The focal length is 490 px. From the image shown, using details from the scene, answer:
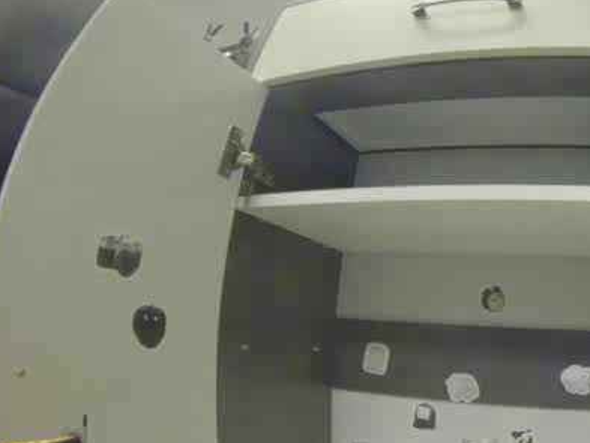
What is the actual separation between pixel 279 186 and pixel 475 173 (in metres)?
0.246

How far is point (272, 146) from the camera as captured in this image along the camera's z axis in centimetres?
52.0

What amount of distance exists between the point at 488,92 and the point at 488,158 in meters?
0.179

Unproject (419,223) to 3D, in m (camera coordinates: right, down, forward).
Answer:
(0.117, 0.002, 0.445)

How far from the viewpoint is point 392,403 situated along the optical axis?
0.587 m

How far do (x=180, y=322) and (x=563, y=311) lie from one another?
16.89 inches

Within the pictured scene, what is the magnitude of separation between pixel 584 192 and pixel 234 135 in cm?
32.1

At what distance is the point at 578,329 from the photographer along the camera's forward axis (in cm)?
47.8

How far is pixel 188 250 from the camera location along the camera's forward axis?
1.377ft

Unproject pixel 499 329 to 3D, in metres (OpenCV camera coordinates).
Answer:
(0.246, 0.150, 0.535)

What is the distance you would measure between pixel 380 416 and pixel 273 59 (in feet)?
1.672

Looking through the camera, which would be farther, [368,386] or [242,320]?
[368,386]

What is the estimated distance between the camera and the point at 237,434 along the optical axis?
45.0cm

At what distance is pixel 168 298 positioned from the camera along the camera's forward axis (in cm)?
39.6

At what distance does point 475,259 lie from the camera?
1.891ft

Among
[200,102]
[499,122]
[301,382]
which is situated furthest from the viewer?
[301,382]

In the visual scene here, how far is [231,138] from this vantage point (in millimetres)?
462

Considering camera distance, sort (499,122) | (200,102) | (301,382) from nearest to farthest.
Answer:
(200,102)
(499,122)
(301,382)

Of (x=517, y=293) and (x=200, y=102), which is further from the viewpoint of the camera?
(x=517, y=293)

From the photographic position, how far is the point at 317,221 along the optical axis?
0.500m

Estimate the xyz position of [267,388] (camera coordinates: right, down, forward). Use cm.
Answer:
(-4.1, 19.8, 50.8)

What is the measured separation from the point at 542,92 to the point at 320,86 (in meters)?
0.216
